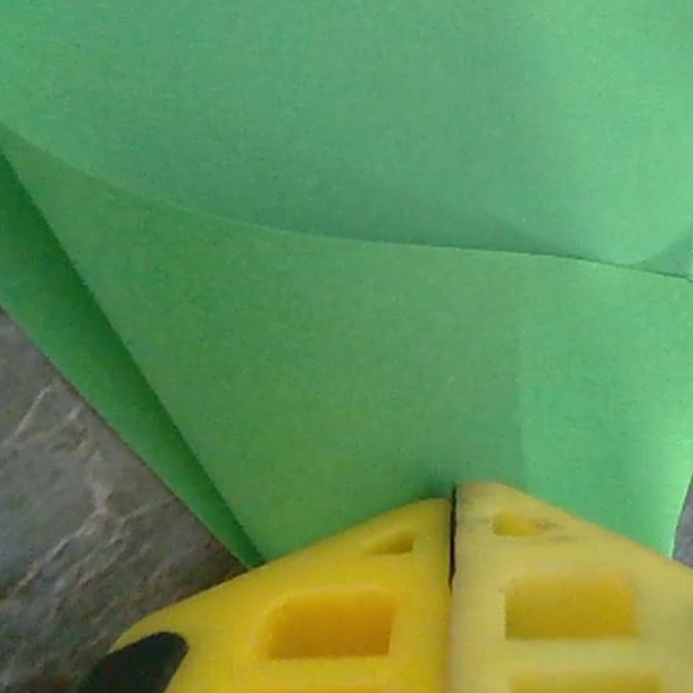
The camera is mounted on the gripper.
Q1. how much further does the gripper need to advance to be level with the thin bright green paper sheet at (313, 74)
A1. 8 millimetres

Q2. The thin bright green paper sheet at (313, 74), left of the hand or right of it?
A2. left

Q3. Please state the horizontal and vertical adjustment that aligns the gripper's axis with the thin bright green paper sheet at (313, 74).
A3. left by 15 millimetres, up by 50 millimetres

